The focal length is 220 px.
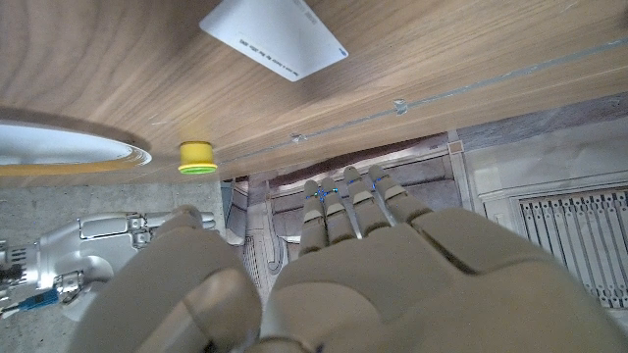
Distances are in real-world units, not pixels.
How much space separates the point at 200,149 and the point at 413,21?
0.967 ft

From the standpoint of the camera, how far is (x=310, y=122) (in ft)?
0.982

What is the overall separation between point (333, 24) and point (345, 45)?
23 mm

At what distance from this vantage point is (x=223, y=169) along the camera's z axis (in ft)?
1.966

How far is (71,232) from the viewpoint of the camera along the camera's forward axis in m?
0.287

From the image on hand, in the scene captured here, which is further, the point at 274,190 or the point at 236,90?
the point at 274,190

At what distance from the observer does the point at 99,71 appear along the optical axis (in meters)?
0.138

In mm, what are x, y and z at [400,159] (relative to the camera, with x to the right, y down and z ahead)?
(232, -55, 558)

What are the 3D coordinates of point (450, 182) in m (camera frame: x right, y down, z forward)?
(0.326, 0.001, 0.505)

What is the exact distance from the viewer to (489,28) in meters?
0.145

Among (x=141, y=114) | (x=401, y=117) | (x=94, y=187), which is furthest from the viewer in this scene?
(x=94, y=187)

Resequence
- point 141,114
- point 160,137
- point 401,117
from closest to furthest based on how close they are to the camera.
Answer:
point 141,114 → point 160,137 → point 401,117

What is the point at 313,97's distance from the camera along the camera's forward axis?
8.65 inches

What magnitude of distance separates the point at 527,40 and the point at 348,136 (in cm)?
26.4

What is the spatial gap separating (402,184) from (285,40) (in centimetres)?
50.2

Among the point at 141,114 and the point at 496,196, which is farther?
the point at 496,196

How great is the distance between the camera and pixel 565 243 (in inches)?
16.03

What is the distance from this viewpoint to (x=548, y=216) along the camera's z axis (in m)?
0.421

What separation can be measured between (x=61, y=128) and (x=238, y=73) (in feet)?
0.681

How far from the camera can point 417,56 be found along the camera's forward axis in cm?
16.9

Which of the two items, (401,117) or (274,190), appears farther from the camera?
(274,190)

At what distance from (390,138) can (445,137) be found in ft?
0.457

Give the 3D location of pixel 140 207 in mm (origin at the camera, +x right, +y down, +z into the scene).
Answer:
(-529, 71, 683)
